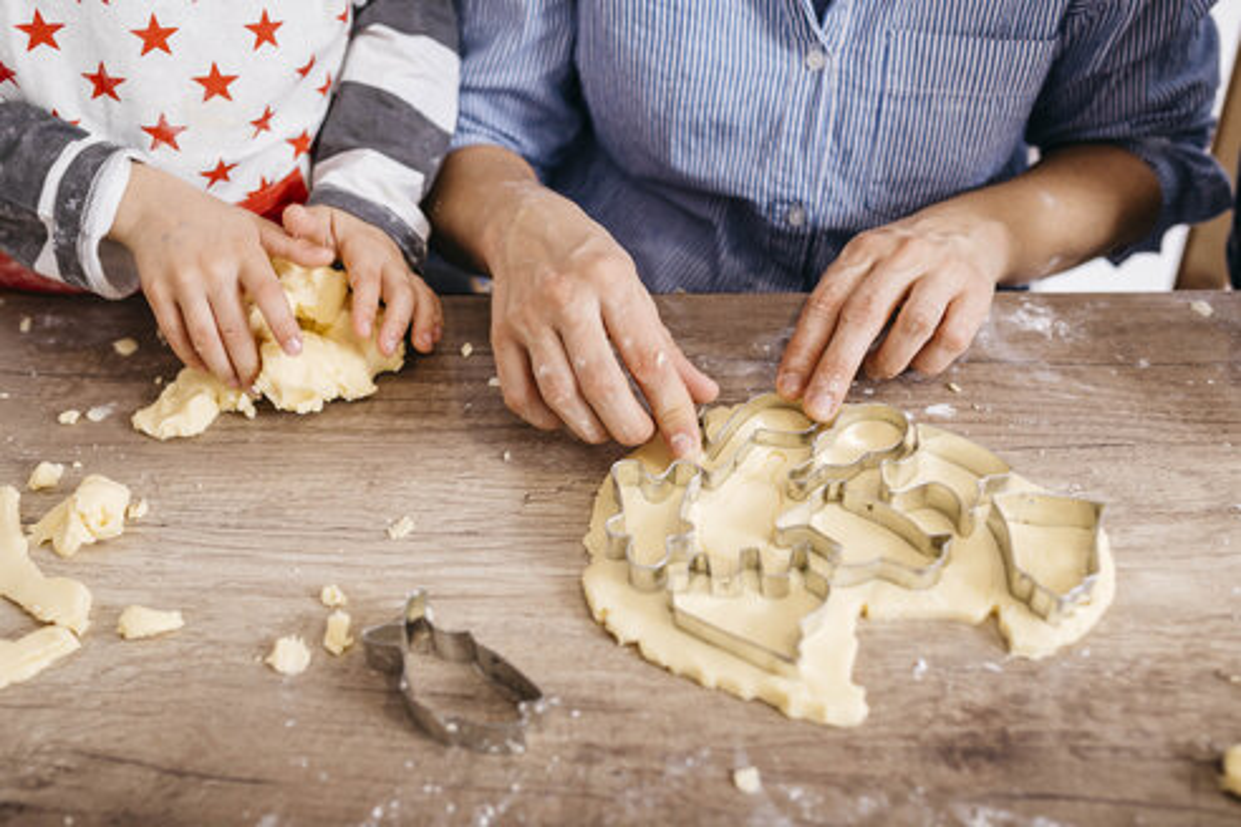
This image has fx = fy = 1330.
Q: Jaw opening for the metal cookie cutter at pixel 455,651?
A: 4.7 centimetres.
Q: The metal cookie cutter at pixel 455,651 — how long is it?
A: 8.6 centimetres.
Q: What's the range from the camera to the dough scrap at pixel 810,611?
A: 62.9 centimetres.
Q: Can u tell how long the dough scrap at pixel 810,611 is
A: 25.2 centimetres.
Q: how long the crumb of dough at pixel 84,515 in real life
A: 5.4 centimetres.
